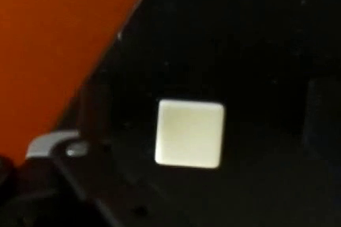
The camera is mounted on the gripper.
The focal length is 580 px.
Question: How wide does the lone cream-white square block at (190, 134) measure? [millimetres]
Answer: 20 mm

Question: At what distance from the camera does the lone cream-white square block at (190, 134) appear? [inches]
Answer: 6.9 in

